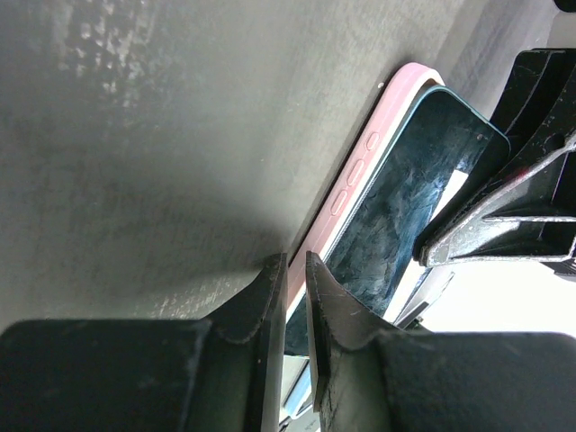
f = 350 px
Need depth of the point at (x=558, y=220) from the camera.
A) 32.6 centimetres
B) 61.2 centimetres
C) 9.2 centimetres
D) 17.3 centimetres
D) 17.3 centimetres
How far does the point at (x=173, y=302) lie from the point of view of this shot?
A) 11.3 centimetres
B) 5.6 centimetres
A) 11.3 centimetres
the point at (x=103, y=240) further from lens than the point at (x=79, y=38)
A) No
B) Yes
B) Yes
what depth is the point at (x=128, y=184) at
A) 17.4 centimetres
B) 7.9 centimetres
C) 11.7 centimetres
B) 7.9 centimetres
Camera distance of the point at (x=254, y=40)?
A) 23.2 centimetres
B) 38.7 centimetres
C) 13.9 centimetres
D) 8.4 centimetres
D) 8.4 centimetres
